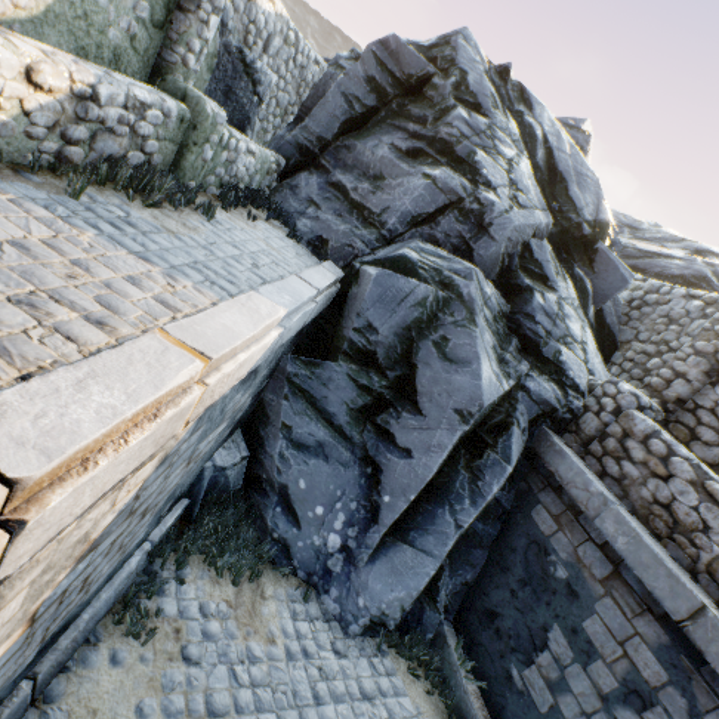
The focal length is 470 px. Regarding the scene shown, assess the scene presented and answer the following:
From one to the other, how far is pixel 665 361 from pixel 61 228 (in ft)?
27.8

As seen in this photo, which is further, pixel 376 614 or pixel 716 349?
pixel 716 349

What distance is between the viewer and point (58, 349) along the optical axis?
2.28 metres

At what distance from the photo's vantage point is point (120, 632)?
4.45 meters

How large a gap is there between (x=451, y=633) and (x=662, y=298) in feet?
22.8

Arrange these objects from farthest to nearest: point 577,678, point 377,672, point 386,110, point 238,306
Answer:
point 386,110
point 377,672
point 577,678
point 238,306

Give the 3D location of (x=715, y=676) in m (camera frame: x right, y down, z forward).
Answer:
(3.49, 3.14, 4.77)

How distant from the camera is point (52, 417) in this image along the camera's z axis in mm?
1736

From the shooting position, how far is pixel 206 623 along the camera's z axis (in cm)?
507

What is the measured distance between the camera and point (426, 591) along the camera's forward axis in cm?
690

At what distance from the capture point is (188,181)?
20.7 ft

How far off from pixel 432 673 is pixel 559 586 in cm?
209

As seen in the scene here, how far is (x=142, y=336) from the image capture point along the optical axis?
8.51ft

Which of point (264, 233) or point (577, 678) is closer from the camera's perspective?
point (577, 678)

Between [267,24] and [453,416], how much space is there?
6971 mm

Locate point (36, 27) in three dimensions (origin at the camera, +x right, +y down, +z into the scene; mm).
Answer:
(-2965, -3028, 4293)

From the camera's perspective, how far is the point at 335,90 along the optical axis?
31.3 ft

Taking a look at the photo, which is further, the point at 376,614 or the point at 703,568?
the point at 376,614

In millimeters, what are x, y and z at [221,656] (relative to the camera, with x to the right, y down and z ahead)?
(-1502, 3208, 4867)

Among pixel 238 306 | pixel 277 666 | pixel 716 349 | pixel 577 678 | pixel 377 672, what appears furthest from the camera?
pixel 716 349

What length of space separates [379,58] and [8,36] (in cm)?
735

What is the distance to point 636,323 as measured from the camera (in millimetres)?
9272

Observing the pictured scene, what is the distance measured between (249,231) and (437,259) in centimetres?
282
